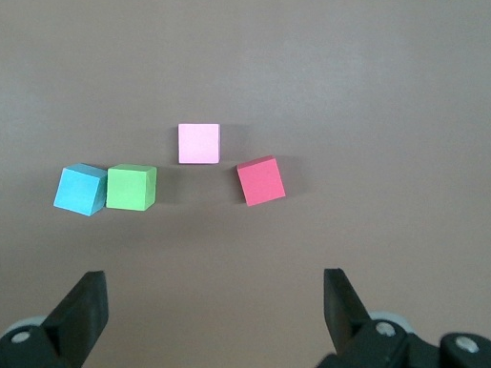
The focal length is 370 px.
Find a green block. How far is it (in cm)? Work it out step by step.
Pixel: (131, 182)
Edges: (129, 208), (133, 165)
Span in pixels = sqrt((133 - 129)^2 + (208 - 165)^2) = 43 px
Physical span ≈ 6.7 cm
Distance = focal length * physical span / span in pixels = 370 * 6.7 / 43 = 57.7 cm
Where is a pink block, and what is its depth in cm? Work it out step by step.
Pixel: (258, 174)
Edges: (255, 160), (266, 201)
Span in pixels = sqrt((266 - 255)^2 + (201 - 160)^2) = 42 px
Physical span ≈ 6.3 cm
Distance = focal length * physical span / span in pixels = 370 * 6.3 / 42 = 55.5 cm
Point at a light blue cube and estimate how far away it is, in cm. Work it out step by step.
Pixel: (82, 186)
Edges: (77, 212), (89, 165)
Span in pixels = sqrt((89 - 77)^2 + (212 - 165)^2) = 49 px
Physical span ≈ 7.4 cm
Distance = focal length * physical span / span in pixels = 370 * 7.4 / 49 = 55.9 cm
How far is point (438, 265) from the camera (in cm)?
62.0
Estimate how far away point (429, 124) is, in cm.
60.8
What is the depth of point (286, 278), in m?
0.623
